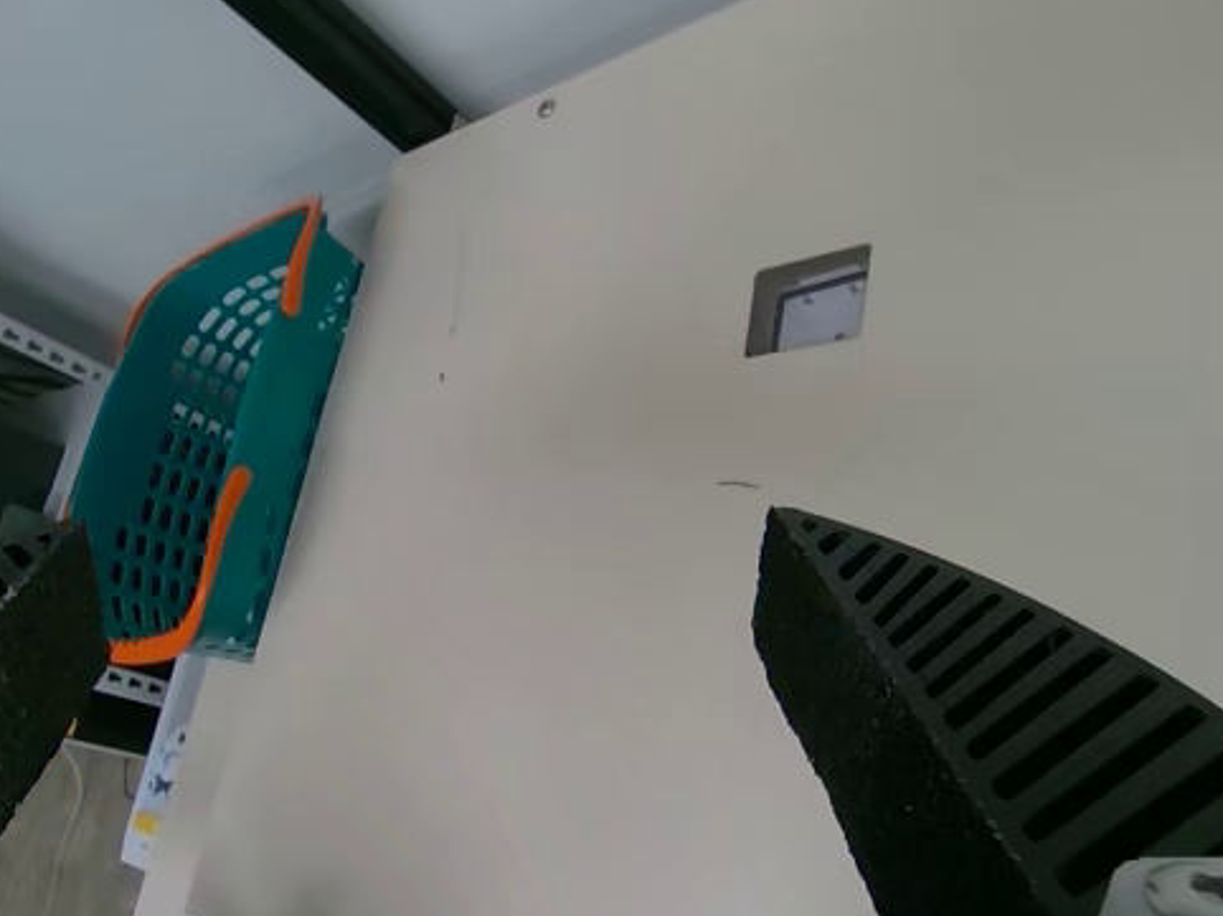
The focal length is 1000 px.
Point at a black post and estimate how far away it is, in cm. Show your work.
Pixel: (315, 36)
Edge pixels: (291, 56), (338, 0)
Apparent size = √((338 - 291)² + (56 - 0)²) = 73 px
Real size ≈ 5.2 cm
Distance from the camera = focal length × real size / apparent size = 1000 × 5.2 / 73 = 71.2 cm
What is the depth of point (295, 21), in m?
0.700
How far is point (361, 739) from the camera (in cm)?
61.2
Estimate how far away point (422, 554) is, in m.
0.630
